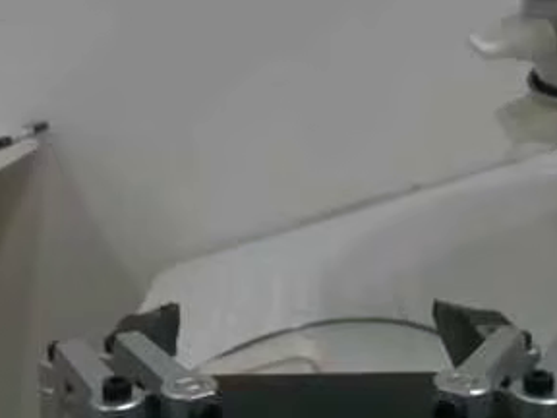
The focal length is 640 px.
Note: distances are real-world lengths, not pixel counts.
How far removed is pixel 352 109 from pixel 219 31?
18.1 cm

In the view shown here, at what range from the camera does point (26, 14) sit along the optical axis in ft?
2.430

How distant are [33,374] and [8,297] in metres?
0.119

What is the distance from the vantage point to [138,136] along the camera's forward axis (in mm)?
777

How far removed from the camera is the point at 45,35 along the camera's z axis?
29.39 inches

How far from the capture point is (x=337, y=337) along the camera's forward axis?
517mm

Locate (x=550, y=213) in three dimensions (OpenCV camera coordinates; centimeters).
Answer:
(25.5, 0.4, 59.8)

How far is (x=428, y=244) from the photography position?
2.033 feet

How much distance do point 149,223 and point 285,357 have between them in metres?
0.359

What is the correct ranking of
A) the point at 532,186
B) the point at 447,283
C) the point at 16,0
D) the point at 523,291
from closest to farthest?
the point at 523,291, the point at 447,283, the point at 532,186, the point at 16,0

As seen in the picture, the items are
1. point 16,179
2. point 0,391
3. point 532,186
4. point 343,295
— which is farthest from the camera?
point 0,391

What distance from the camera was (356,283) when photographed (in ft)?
1.948

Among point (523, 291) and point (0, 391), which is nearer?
point (523, 291)

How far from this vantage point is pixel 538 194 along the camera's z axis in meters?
0.642

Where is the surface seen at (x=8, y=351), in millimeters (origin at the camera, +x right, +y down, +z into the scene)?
(-374, 196, 890)

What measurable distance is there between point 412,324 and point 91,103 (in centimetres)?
48.0

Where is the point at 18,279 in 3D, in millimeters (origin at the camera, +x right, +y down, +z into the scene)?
(-348, 93, 854)

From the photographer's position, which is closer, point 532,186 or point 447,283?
point 447,283

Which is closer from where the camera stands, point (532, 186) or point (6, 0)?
point (532, 186)

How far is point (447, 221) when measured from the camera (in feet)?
2.146

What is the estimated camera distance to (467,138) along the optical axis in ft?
2.455

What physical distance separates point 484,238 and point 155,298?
1.186 ft

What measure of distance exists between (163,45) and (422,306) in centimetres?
43.1
